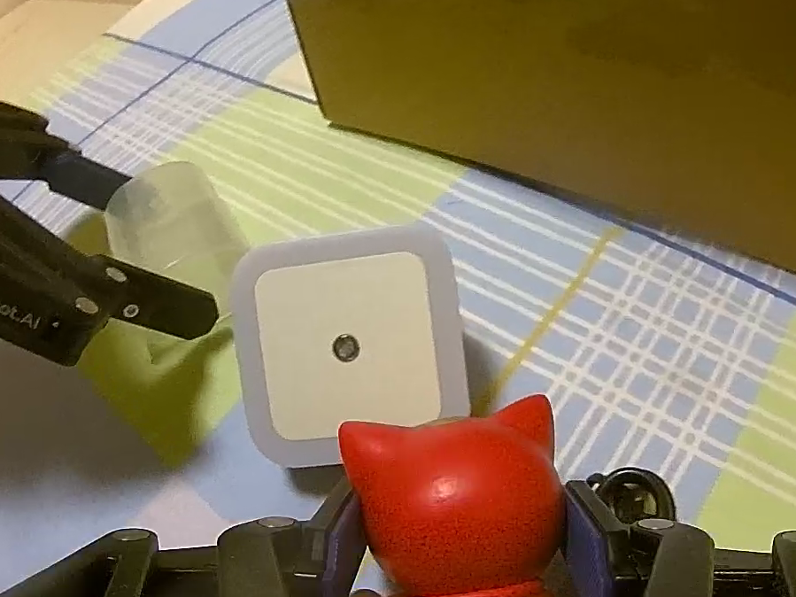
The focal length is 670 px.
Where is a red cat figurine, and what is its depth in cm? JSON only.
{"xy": [463, 500], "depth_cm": 11.6}
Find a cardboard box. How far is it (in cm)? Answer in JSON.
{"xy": [792, 41], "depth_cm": 15.4}
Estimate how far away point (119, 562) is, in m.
0.078
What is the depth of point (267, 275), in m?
0.179
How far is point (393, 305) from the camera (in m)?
0.179
